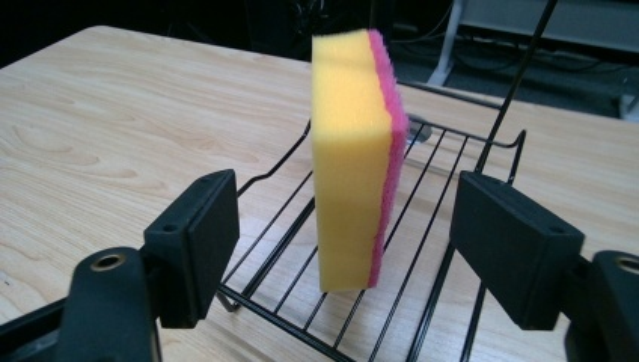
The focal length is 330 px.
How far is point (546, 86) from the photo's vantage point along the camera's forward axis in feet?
4.783

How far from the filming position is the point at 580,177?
265 mm

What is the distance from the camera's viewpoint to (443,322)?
19.6 centimetres

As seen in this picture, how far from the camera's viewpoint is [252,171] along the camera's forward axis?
292mm

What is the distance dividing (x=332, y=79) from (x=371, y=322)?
5.85 inches

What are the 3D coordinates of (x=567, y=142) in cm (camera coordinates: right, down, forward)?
(22.4, -3.4, 29.3)

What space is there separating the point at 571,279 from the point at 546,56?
2.006 m

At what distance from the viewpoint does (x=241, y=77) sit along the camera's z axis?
402 mm

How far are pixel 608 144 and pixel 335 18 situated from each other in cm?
156.2

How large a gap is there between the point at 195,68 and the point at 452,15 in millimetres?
1261

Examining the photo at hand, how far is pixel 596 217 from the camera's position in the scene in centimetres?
23.8

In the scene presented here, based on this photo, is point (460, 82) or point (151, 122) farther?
point (460, 82)

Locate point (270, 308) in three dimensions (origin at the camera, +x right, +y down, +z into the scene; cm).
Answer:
(-3.1, 8.1, 20.8)

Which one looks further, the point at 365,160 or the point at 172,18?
the point at 172,18

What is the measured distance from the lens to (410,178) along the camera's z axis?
0.276 meters

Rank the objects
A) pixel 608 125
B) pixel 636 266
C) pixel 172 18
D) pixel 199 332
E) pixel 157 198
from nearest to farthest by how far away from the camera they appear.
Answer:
pixel 636 266, pixel 199 332, pixel 157 198, pixel 608 125, pixel 172 18

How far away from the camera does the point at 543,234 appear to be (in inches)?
2.67
